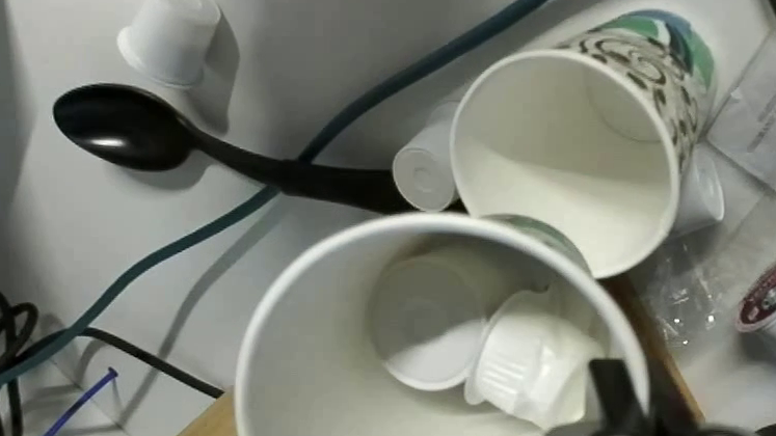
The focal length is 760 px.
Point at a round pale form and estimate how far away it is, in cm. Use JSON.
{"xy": [425, 317], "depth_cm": 22.4}
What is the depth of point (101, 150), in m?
0.521
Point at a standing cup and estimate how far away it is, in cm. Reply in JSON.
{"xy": [580, 162], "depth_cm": 29.5}
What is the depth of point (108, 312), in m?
0.718
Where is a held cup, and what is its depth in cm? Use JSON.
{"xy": [366, 431], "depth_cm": 22.0}
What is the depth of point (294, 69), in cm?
44.7
